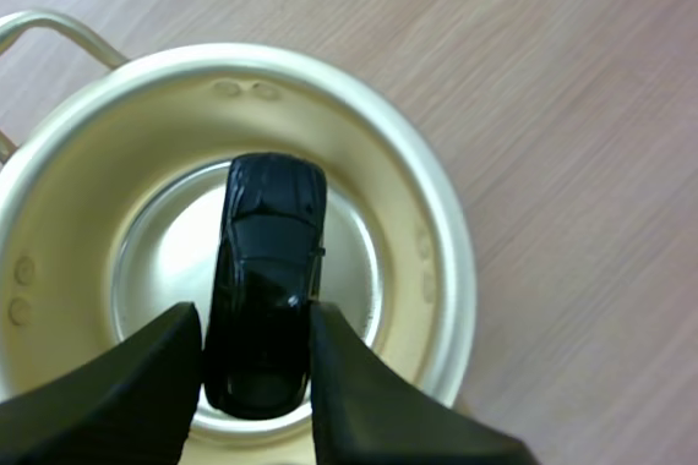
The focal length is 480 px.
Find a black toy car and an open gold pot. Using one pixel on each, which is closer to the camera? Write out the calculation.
Black toy car: pixel (267, 244), depth ≈ 11.5 cm
Open gold pot: pixel (440, 263), depth ≈ 14.9 cm
Comparison: 11.5 < 14.9
Answer: black toy car
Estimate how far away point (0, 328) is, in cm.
14.6
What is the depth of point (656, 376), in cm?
20.5
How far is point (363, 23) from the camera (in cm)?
25.0
